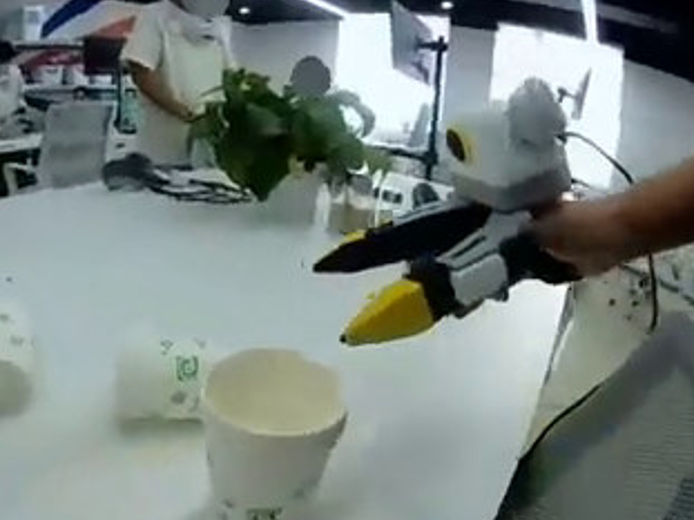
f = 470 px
Guess how far the point at (467, 155) is from the lens. Answer in m. Answer: About 0.297m.
the point at (70, 168) or the point at (68, 463) nearer to camera Answer: The point at (68, 463).
I want to know how far the point at (572, 18) is from the camera. Answer in m. Answer: About 4.610m.
Report the point-to-point distance between the point at (68, 463) and the point at (425, 456). Answer in m. Answer: About 0.262m.
Tell me by how much the point at (128, 18) is farther from the camera than the point at (244, 291). Answer in m. Answer: About 4.634m.
Work out how far the point at (425, 456) is from the camera's viewpoint. Answer in m. Answer: About 0.339m.
How far is the point at (70, 168) from the point at (467, 155) (m)? Answer: About 2.421m.
